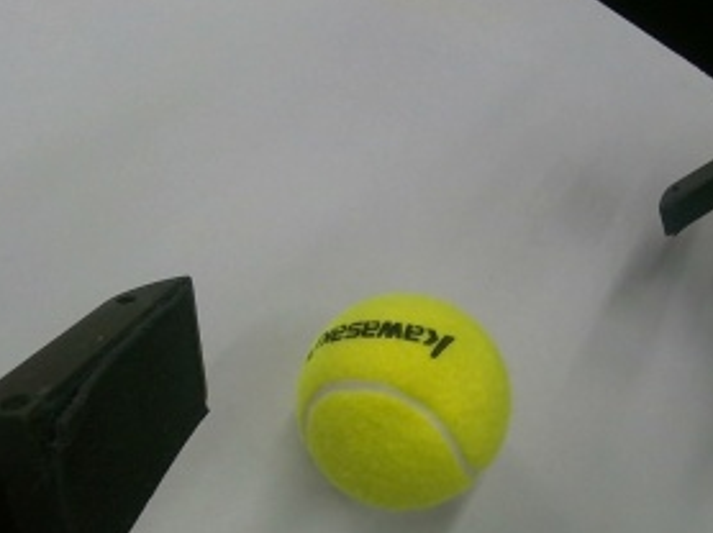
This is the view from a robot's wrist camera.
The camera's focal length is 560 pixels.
would the tennis ball be more than 0.03 metres across
Answer: Yes
please estimate depth for the tennis ball
Answer: 0.146 metres
